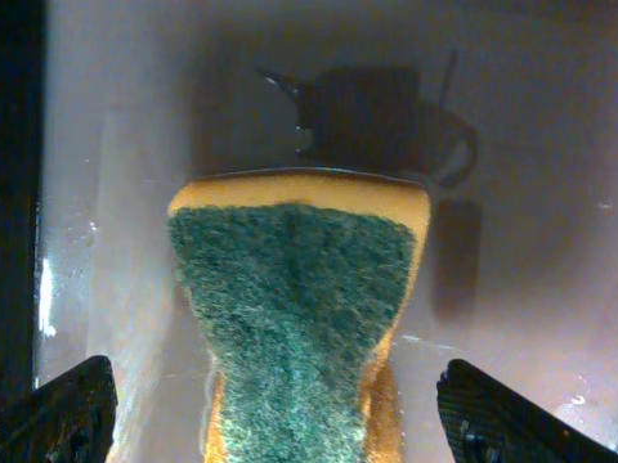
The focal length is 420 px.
Input: Compared to the green-and-yellow sponge at (294, 302), how much farther from the lens is the surface at (48, 314)?
Output: 36 mm
Input: Compared to the surface at (76, 400), how much farther from the lens is the surface at (479, 165)?
Output: 24 mm
Input: Compared to the surface at (278, 414), how much farther from the lens is the surface at (428, 441)?
Output: 32 mm
Input: Estimate how far from the lens the surface at (74, 176) is.
Output: 108 mm
Input: what depth is the surface at (380, 149) at
Output: 101 mm
Input: I want to know how far the surface at (380, 149) is from the green-and-yellow sponge at (294, 302).
Output: 42 mm
Input: How far is the surface at (74, 176) to the surface at (278, 414)?
Output: 81 mm
